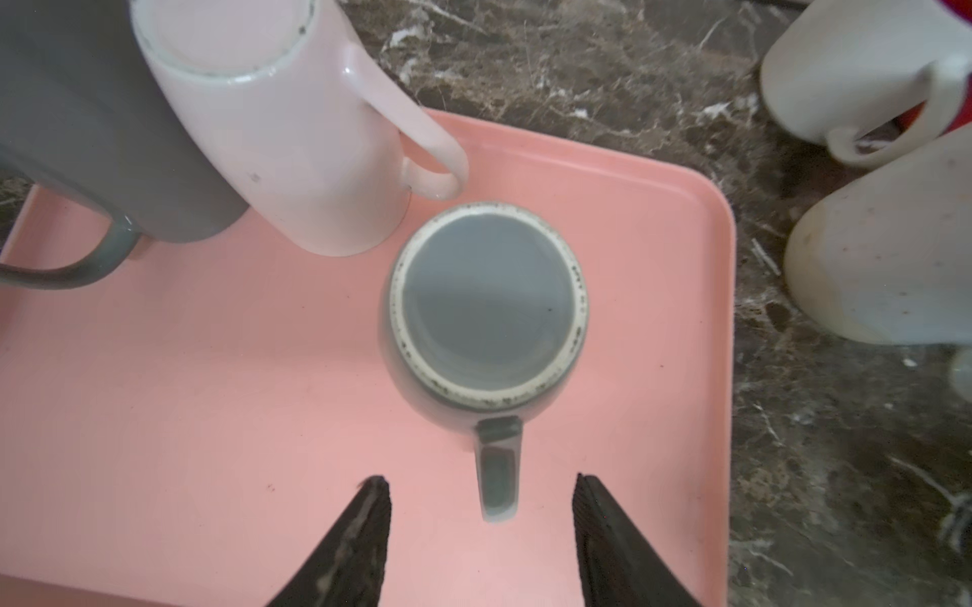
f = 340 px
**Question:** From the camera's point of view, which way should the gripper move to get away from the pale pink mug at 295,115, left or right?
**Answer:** Right.

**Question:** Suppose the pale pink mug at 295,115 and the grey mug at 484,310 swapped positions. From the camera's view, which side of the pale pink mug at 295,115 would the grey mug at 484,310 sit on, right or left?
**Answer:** Left.

